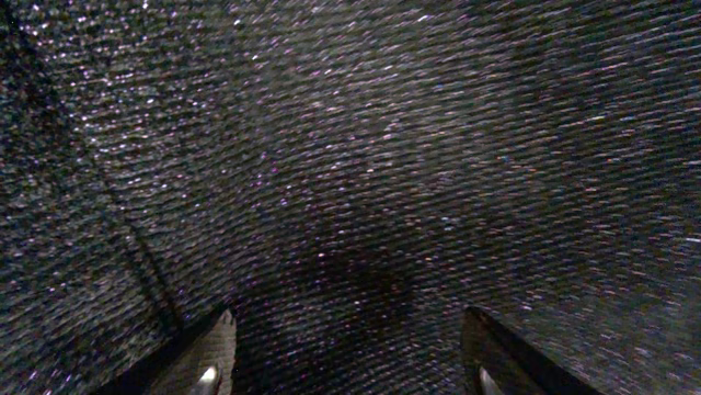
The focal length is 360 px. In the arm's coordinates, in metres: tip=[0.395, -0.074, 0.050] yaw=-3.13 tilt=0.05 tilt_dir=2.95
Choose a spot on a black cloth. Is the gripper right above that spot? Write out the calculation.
Black cloth: at (348, 166)
Going straight down, the gripper lands at: (344, 268)
Gap right in the picture ≈ 0.001 m
Gap up in the picture ≈ 0.031 m
Picture right, in the arm's axes = (cos(yaw), sin(yaw)) = (cos(-3.13), sin(-3.13)) = (-1.000, -0.012)
Picture up, in the arm's axes = (-sin(yaw), cos(yaw)) = (0.012, -1.000)
Move = gap right × picture right + gap up × picture up = 0.001 × (-1.000, -0.012) + 0.031 × (0.012, -1.000) = (-0.001, -0.031) m
New position = tip + move = (0.395, -0.074) + (-0.001, -0.031) = (0.394, -0.105) m
Length of the move = √((-0.001)² + (-0.031)²) = 0.031 m
Lined up (within 0.02 m)? 0.031 ≥ 0.02, so no
